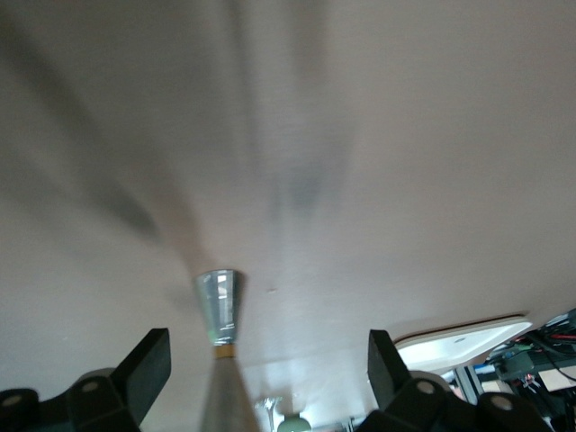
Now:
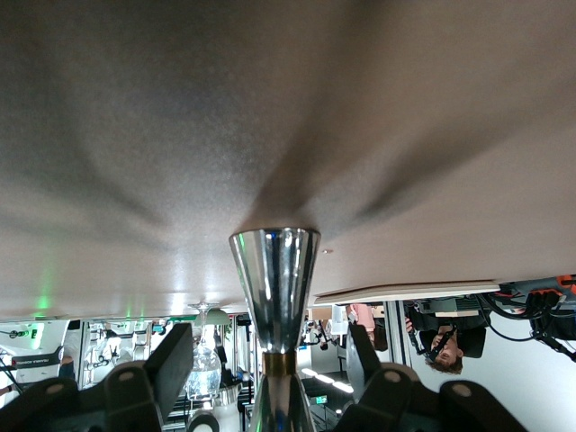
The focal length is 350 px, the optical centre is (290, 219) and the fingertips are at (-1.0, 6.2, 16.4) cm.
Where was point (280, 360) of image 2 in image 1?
[221, 351]
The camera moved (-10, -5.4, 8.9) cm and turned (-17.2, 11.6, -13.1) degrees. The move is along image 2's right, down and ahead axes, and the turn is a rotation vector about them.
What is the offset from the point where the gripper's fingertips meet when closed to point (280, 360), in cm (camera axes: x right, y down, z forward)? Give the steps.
Match in image 1: (221, 351)
Lens distortion: small
With the camera's turn undone = (221, 351) rotated by (17.2, -11.6, 13.1) degrees = (133, 219)
Shift in x = 133 − 280 = -147 px
Pixels from centre = 133 − 290 = -157 px
Depth = (focal length × move right − pixels from centre × move ahead) ÷ shift = (350 × (-10) − (-157) × 8.9) ÷ (-147) = (-3500 − (-1397.3)) ÷ (-147) = -2102.7 ÷ (-147) = 14.3 cm
Right of the camera = (x − centre x) × depth ÷ focal length = (280 − 290) × 14.3 ÷ 350 = -0.4 cm
Down from the camera = (y − centre y) × depth ÷ focal length = (360 − 219) × 14.3 ÷ 350 = 5.8 cm
Offset = (right, down, depth) − fingertips = (-0.4, 5.8, 14.3) − (-1.0, 6.2, 16.4) = (0.6, -0.4, -2.1) cm
Would closing now pinch that exact spot? yes
